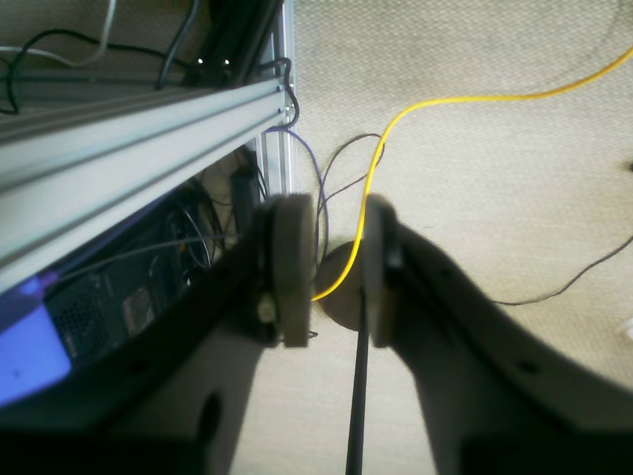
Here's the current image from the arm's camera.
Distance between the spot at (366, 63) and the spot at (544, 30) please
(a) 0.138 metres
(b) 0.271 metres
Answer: (b) 0.271 metres
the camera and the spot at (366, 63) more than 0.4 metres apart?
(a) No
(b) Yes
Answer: (b) Yes
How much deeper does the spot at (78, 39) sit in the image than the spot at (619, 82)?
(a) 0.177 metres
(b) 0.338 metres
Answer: (a) 0.177 metres
